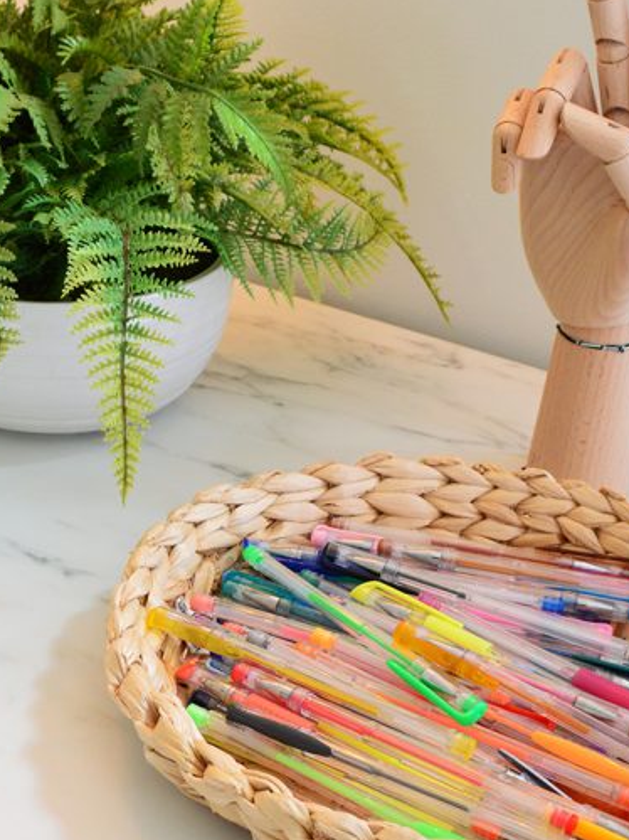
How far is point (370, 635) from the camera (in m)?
0.604
